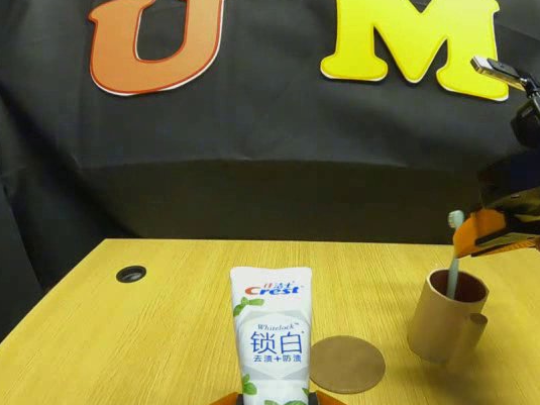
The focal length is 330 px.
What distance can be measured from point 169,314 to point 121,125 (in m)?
0.386

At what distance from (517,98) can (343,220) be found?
44.4cm

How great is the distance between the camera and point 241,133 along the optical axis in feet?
1.714

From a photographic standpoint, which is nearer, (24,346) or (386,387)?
(386,387)

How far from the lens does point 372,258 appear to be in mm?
486

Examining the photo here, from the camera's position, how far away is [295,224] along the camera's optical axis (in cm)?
54.6

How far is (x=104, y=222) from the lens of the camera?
57.6 cm

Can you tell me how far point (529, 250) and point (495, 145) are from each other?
10.37 inches

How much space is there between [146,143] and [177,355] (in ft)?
1.314

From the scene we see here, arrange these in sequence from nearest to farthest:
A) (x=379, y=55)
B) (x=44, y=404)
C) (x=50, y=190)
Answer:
(x=44, y=404) < (x=379, y=55) < (x=50, y=190)

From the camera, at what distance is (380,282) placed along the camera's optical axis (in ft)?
1.373

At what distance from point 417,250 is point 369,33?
0.442m

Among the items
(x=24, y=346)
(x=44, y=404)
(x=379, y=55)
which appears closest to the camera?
(x=44, y=404)

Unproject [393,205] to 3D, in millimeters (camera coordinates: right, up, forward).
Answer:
(209, 0, 519)

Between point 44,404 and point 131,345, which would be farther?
point 131,345

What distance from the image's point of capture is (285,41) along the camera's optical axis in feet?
1.609

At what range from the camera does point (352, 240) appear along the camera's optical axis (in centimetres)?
54.6

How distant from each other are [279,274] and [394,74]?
1.610ft

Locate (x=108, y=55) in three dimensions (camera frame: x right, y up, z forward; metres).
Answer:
(-0.302, 0.338, 0.493)

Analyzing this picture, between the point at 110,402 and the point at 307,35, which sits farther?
the point at 307,35

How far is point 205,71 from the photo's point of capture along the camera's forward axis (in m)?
0.510

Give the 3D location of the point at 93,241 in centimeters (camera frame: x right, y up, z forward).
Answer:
(-37.0, -7.6, 59.1)

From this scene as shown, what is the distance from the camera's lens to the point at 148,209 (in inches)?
21.86
